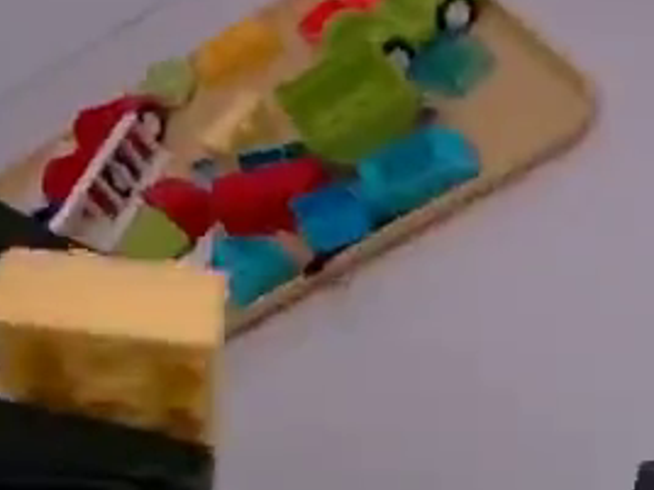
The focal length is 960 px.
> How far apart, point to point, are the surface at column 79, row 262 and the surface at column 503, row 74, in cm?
44.2 cm.
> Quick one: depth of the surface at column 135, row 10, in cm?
79.4 cm.
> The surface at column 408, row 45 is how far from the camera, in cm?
56.7 cm.
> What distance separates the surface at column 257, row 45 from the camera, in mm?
647 mm.
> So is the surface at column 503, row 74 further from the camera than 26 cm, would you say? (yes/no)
Yes.
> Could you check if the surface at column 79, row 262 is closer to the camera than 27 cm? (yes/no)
Yes.
